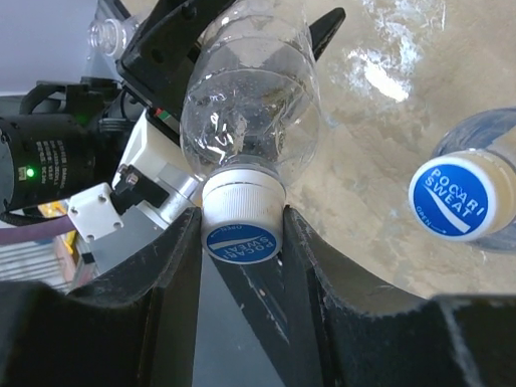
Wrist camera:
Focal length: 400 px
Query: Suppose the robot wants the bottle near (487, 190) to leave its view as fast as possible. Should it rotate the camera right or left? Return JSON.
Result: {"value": "left"}
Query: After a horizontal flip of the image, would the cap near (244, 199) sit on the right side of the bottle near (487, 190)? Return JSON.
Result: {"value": "yes"}
